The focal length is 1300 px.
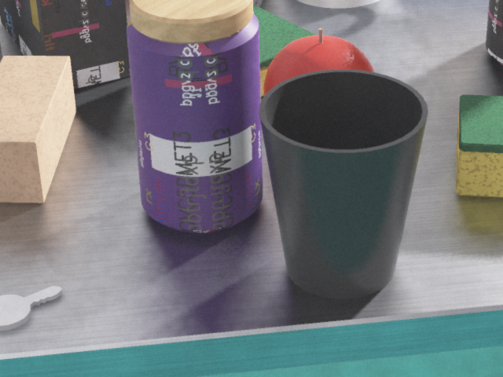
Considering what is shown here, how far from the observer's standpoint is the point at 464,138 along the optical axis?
0.79 meters

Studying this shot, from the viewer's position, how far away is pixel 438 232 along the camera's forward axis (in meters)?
0.77

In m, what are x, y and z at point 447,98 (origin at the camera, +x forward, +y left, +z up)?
(0.909, -0.137, 0.063)

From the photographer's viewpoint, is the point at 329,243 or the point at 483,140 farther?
the point at 483,140

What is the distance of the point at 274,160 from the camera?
2.248ft

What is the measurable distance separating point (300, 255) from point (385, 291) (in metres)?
0.05

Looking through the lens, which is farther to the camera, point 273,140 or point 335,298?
point 335,298

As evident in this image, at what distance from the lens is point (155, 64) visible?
717mm

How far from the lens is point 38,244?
773mm

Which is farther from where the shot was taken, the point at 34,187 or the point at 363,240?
the point at 34,187

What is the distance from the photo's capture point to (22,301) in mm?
722

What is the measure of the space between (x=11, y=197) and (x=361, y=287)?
0.23m

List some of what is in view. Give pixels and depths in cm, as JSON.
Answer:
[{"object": "box", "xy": [33, 123], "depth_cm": 80.5}]

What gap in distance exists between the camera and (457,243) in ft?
2.50

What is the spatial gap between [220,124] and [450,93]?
242 mm

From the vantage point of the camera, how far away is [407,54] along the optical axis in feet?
3.17

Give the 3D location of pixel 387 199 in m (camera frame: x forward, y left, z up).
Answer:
(0.683, -0.071, -0.006)

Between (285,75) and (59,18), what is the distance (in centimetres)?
17.9
